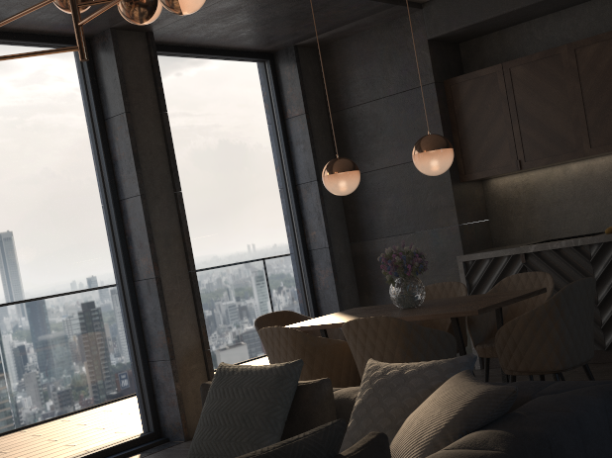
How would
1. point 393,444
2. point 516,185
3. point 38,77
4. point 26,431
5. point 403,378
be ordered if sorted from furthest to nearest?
point 516,185 → point 38,77 → point 26,431 → point 403,378 → point 393,444

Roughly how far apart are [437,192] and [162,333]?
257 centimetres

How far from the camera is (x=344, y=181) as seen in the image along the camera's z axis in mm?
5366

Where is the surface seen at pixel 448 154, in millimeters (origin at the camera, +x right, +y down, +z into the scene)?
(802, -418, 4913)

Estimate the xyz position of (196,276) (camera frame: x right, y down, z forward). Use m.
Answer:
(-0.82, 0.36, 6.61)

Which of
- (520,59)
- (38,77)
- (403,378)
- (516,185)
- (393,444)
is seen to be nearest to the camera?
(393,444)

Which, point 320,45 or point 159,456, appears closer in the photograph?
point 159,456

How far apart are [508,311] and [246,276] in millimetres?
2572

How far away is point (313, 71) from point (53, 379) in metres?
3.61

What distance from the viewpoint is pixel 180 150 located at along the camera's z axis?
7.07 meters

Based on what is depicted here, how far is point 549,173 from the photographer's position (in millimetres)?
7139

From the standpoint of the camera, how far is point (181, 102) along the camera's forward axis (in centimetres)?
715

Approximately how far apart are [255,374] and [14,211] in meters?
2.93

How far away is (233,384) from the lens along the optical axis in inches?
147

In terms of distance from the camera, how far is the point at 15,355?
580cm

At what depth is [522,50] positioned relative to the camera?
23.6ft

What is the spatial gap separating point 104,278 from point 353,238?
8.12 feet

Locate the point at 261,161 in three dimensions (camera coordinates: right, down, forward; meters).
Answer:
(-0.38, -0.58, 7.72)

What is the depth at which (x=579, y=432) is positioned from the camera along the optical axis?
2.65 metres

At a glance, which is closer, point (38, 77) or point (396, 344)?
point (396, 344)

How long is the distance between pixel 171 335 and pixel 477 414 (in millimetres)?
4042

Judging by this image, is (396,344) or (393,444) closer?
(393,444)

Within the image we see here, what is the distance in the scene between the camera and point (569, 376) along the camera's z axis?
6124mm
